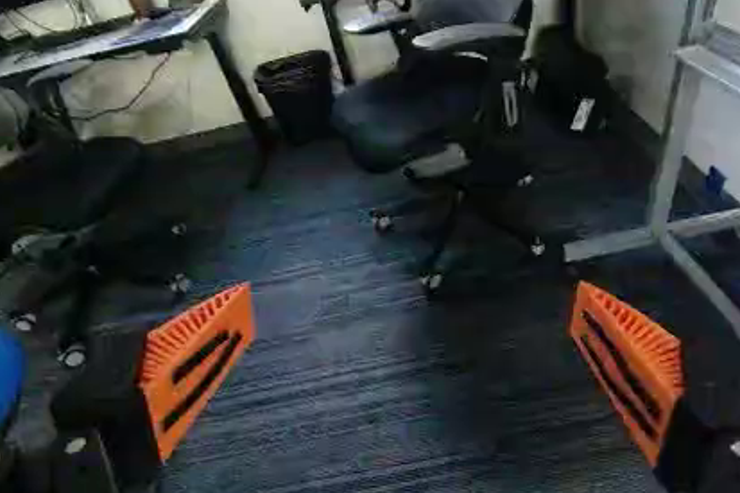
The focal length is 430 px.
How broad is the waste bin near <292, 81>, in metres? 0.31 m
